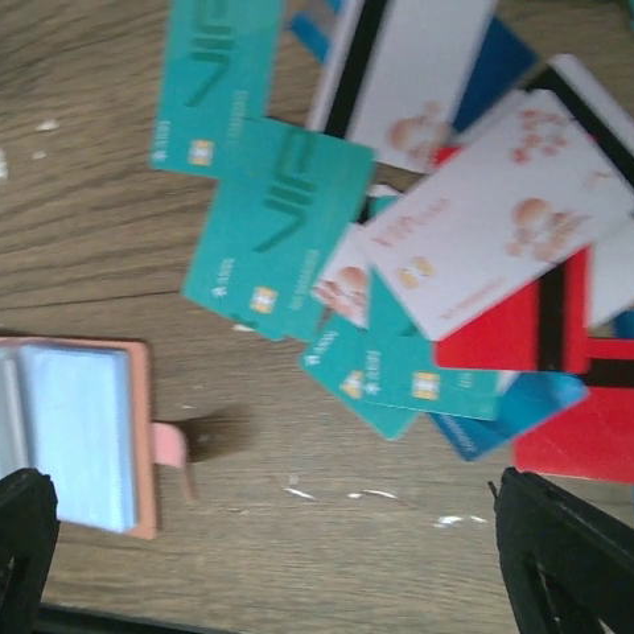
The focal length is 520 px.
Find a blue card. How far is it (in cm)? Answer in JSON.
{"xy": [536, 396], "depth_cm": 19.7}
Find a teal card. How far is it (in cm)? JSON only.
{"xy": [219, 56], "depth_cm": 22.7}
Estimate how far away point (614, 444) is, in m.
0.190
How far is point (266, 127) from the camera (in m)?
0.223
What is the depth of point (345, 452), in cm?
23.0
